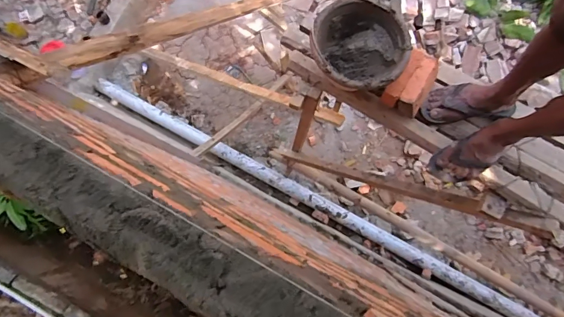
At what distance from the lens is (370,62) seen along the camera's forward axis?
1.06 m

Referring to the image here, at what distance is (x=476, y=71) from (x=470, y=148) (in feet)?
5.26

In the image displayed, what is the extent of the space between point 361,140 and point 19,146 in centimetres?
230.6

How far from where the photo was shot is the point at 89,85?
8.090ft

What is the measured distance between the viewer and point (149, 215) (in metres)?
0.39

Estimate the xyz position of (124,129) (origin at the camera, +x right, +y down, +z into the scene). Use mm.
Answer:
(-496, -94, 1249)

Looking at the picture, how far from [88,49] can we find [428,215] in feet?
7.02

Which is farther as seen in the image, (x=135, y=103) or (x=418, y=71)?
(x=135, y=103)

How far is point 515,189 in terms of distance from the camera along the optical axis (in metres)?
1.06

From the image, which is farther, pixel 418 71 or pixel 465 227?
pixel 465 227

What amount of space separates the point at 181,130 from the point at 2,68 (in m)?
1.75

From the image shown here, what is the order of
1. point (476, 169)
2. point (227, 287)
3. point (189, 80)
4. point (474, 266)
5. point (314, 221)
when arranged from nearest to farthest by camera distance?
point (227, 287), point (476, 169), point (474, 266), point (314, 221), point (189, 80)

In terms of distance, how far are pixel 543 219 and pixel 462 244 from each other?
142.9 cm

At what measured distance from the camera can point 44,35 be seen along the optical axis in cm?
241.1

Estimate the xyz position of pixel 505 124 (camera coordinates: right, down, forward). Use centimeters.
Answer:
(54.6, -8.5, 95.9)

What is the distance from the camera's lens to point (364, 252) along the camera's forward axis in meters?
2.17

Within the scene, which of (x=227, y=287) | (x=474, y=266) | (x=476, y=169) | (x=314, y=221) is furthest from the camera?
(x=314, y=221)

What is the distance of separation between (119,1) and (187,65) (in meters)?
0.60

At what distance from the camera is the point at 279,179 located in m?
2.43

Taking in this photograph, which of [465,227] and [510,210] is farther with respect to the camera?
[465,227]

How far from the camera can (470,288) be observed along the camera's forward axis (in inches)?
88.06

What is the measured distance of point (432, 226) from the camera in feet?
7.98

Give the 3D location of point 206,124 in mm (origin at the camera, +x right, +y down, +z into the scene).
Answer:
(-497, -225, 2602)
